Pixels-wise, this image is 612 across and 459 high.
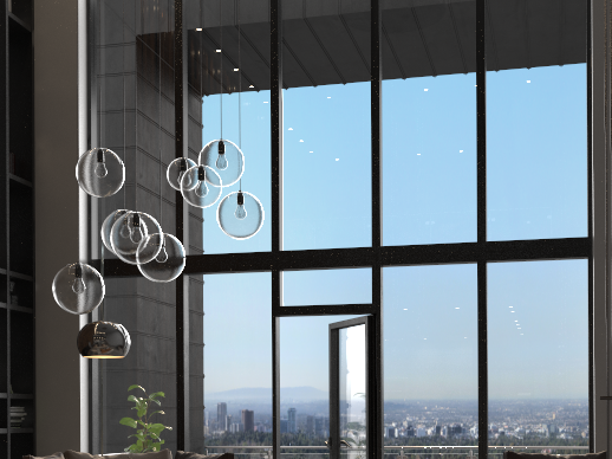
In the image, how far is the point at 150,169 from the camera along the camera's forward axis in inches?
366

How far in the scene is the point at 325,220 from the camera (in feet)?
29.1

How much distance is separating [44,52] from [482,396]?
15.8 feet

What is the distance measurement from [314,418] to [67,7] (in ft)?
59.7

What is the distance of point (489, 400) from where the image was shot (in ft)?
27.2

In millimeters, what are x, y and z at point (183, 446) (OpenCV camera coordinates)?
(-1051, 1844, 8698)

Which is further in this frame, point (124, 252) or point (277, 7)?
point (277, 7)

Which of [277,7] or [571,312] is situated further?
[277,7]

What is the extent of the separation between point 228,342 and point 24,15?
3.38 metres

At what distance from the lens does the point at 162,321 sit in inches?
356

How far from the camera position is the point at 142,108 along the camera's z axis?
943 cm

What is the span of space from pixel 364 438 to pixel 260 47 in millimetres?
3447

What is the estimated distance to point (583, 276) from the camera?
8284mm

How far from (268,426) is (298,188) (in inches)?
79.9

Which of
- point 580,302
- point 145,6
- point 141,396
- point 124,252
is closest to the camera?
point 124,252

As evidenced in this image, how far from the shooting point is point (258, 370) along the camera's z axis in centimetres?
877

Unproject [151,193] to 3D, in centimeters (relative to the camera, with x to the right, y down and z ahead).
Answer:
(-136, -30, 927)

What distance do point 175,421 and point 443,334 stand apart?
2437mm

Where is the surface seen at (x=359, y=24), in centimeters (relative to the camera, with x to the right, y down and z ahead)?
(45, -167, 908)

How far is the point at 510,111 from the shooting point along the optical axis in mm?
8648

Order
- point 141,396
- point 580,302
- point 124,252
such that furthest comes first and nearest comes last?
point 141,396
point 580,302
point 124,252

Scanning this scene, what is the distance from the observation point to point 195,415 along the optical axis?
29.0 ft

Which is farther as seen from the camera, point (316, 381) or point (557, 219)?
point (316, 381)
